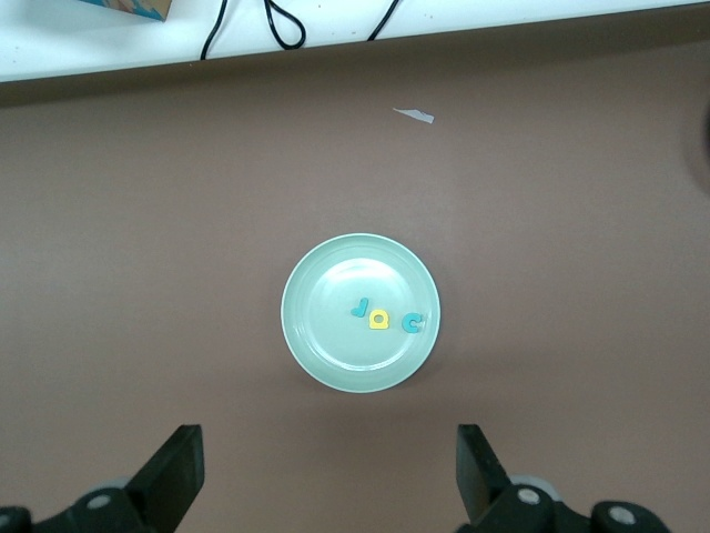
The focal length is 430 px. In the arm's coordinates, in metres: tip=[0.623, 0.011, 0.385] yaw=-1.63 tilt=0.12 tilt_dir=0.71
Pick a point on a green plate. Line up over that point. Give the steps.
Green plate: at (333, 339)
Spot straight below the gripper: (377, 320)
Gap right in the picture ~ -0.057 m
Gap up in the picture ~ -0.023 m
Picture right, in the arm's axes = (cos(yaw), sin(yaw)) = (cos(-1.63), sin(-1.63)) = (-0.059, -0.998)
Picture up, in the arm's axes = (-sin(yaw), cos(yaw)) = (0.998, -0.059)
Move = gap right * picture right + gap up * picture up = -0.057 * (-0.059, -0.998) + (-0.023) * (0.998, -0.059) = (-0.020, 0.058) m
New position = tip + move = (0.623, 0.011) + (-0.020, 0.058) = (0.603, 0.069) m
Distance to move = sqrt((-0.020)**2 + 0.058**2) = 0.061 m
Lined up before the move (within 0.02 m)? 0.061 >= 0.02, so no
